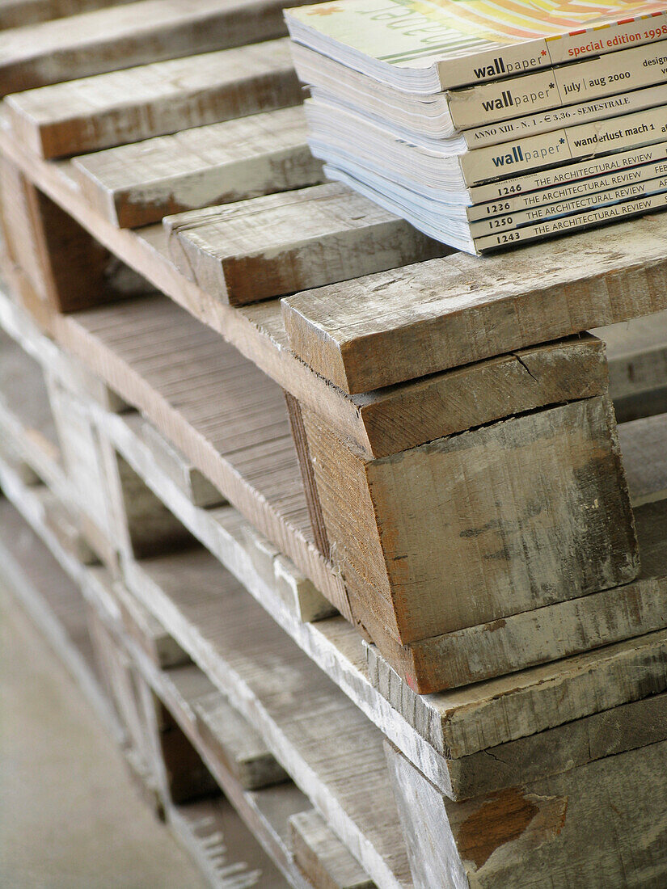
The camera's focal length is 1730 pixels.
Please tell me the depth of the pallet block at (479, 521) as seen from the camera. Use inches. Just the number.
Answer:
32.8
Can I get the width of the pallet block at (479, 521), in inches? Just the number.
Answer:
3.7
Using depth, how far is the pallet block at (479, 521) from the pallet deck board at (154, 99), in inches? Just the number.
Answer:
18.6
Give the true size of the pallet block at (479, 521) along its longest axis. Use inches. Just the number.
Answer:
5.7
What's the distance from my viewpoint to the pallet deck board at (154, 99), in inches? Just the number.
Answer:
46.0
